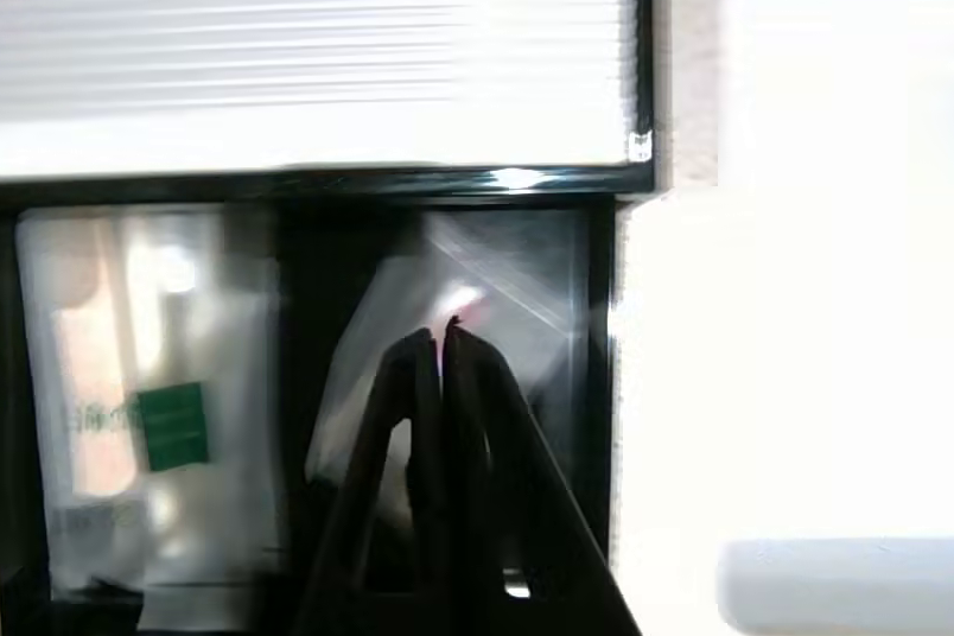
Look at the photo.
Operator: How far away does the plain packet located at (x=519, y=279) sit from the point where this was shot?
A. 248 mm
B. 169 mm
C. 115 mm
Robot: A.
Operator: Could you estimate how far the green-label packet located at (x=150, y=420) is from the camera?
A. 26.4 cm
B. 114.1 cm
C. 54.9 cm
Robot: A.
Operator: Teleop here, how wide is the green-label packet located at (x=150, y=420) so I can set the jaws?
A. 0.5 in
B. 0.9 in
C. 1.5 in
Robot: B.
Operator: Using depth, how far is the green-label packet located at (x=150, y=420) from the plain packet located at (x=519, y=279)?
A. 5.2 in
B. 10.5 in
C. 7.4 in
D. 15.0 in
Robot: A.
